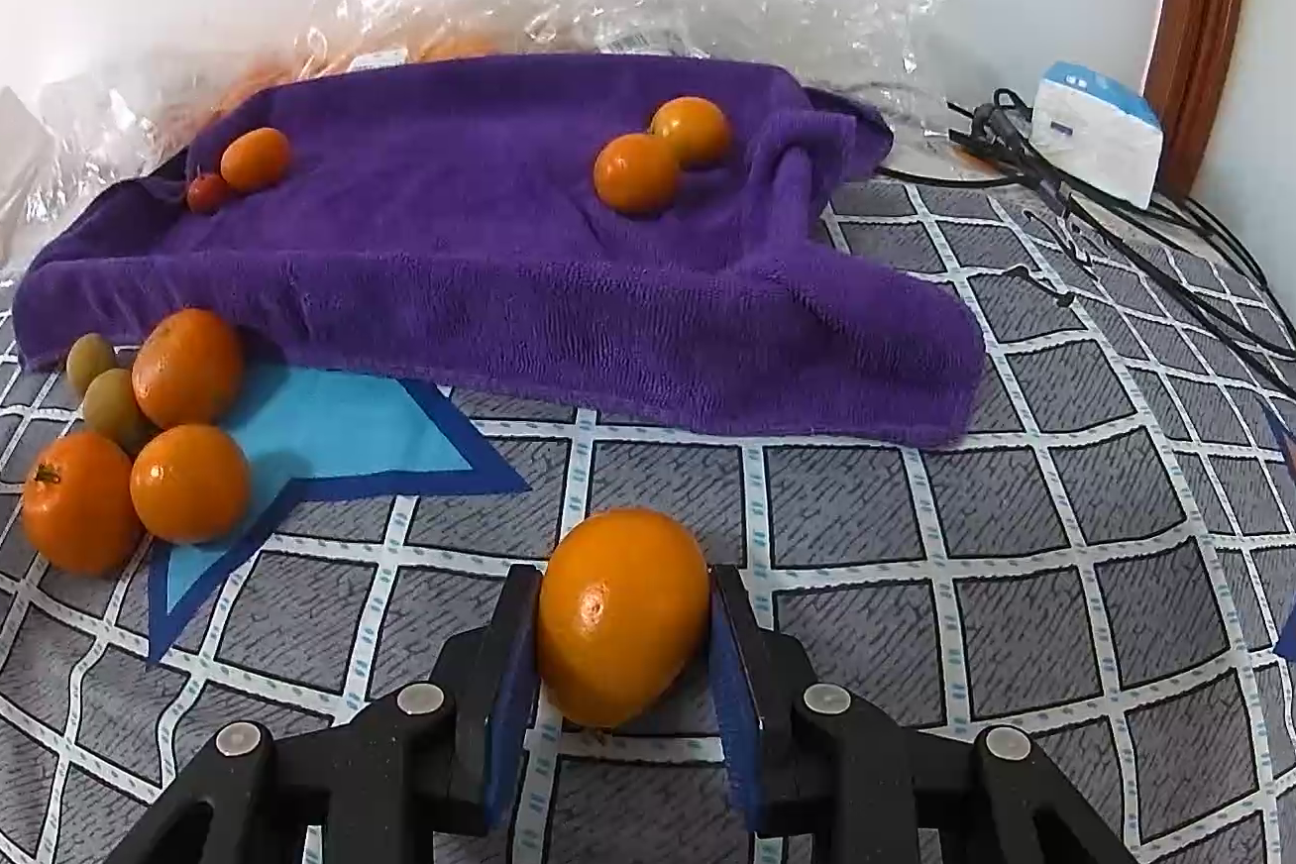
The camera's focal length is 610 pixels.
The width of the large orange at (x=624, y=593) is 2.9cm.
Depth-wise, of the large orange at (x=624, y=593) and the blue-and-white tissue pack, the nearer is the large orange.
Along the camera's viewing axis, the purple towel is 21.5cm out.
